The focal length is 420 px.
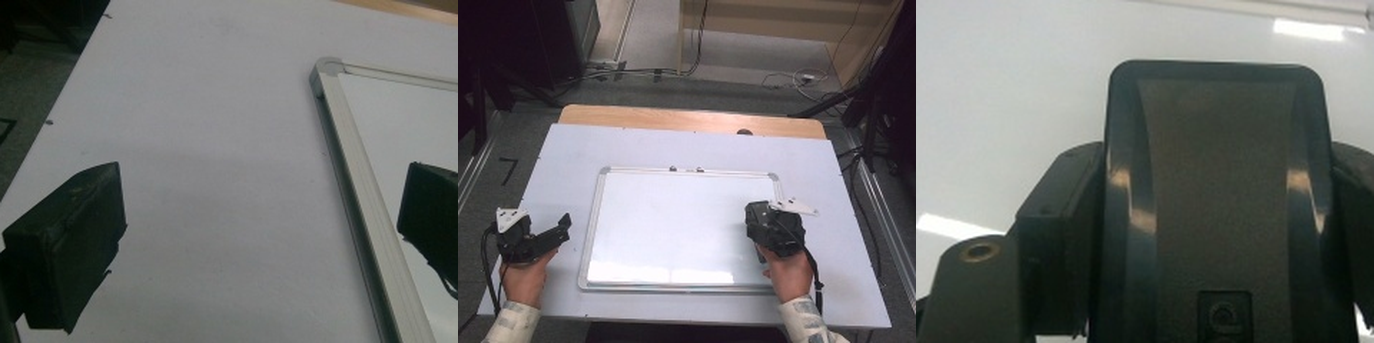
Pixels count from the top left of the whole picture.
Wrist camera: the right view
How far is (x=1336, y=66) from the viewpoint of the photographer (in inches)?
8.03

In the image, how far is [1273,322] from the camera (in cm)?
7.1

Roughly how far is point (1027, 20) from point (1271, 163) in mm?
194

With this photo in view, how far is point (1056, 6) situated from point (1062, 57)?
3.8cm

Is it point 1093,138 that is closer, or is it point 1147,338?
point 1147,338

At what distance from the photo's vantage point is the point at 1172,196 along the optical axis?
83 millimetres

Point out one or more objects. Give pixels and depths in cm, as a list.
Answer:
- whiteboard [916, 91]: 21.8 cm
- eraser [1212, 186]: 8.3 cm

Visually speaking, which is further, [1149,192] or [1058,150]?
[1058,150]

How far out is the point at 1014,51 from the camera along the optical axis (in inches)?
8.92

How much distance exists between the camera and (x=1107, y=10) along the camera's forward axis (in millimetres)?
236

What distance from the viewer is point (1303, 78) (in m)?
0.092

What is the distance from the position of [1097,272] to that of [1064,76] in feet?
0.504

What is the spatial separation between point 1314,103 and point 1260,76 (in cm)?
1.3

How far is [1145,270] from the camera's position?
3.05 inches

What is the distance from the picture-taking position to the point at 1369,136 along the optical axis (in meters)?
0.183

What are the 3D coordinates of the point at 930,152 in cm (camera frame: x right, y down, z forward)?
(-9.7, -0.9, 20.0)

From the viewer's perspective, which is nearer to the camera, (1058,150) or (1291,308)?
(1291,308)

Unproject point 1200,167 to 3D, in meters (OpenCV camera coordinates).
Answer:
(0.011, -0.001, 0.085)
